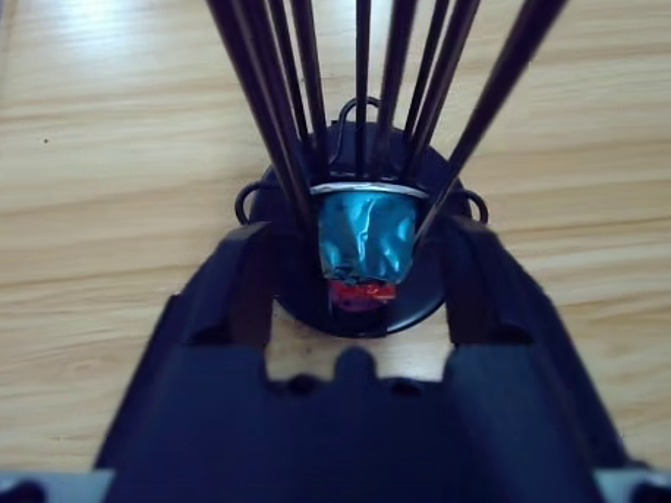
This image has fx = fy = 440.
Comparing the point at (633, 211) and the blue capsule at (368, 238), the more distant object is the point at (633, 211).
Seen from the camera, the point at (236, 119) lies at a depth of 0.237 m.
The camera's distance to the point at (22, 226) comes out to 0.226 m.
The direct distance between the point at (660, 46) and the point at (541, 232) works out to 0.139 m.
The distance from the camera to the point at (541, 232) is 0.219 m.
Along the camera's viewing axis, the point at (72, 163) is 0.233 m out.
Measured point to point, the blue capsule at (368, 238) and the point at (662, 91) are 0.231 m apart.
The distance of the point at (22, 226) from the point at (236, 119) is about 0.121 m.
